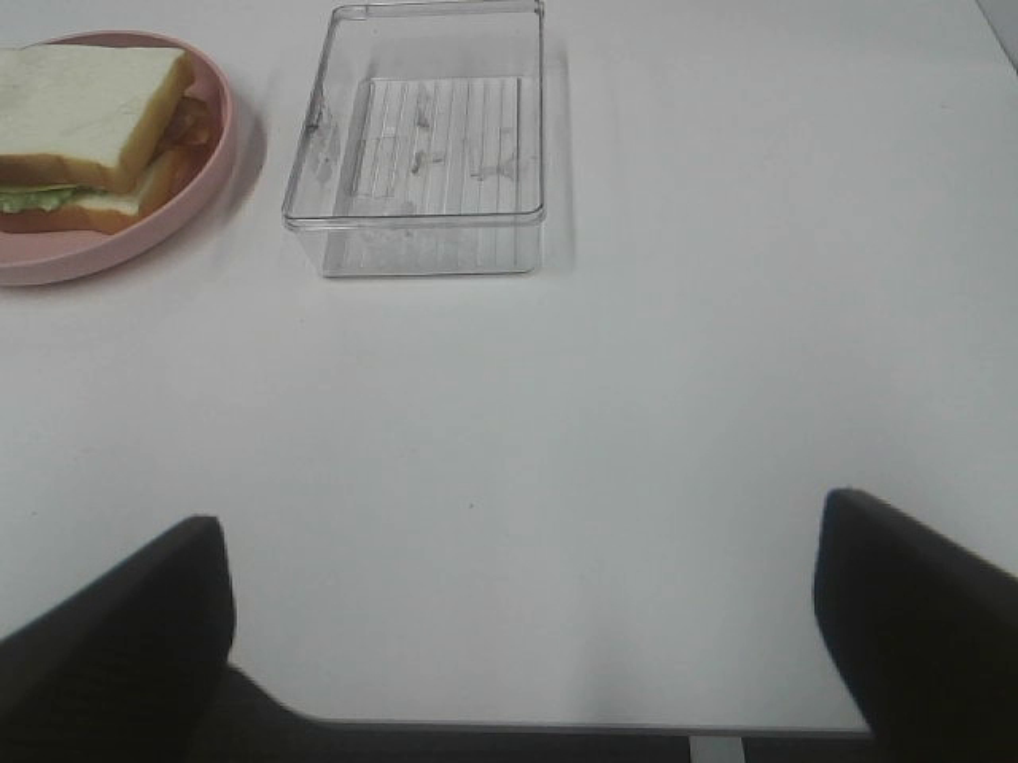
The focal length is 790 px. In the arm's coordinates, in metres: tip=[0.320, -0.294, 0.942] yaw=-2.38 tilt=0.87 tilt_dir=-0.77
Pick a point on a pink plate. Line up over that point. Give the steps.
Pink plate: at (34, 258)
Spot straight below the gripper: (525, 700)
Offset right in the picture ≈ -0.269 m
Offset up in the picture ≈ 0.234 m
Picture right, in the arm's axes = (cos(yaw), sin(yaw)) = (cos(-2.38), sin(-2.38)) = (-0.724, -0.690)
Picture up, in the arm's axes = (-sin(yaw), cos(yaw)) = (0.690, -0.724)
Move = offset right × picture right + offset up × picture up = -0.269 × (-0.724, -0.690) + 0.234 × (0.690, -0.724) = (0.356, 0.016) m
Target = tip + move = (0.320, -0.294) + (0.356, 0.016) = (0.676, -0.278) m
Length of the move = √(0.356² + 0.016²) = 0.356 m
Lined up before the move (within 0.02 m)? 0.356 ≥ 0.02, so no
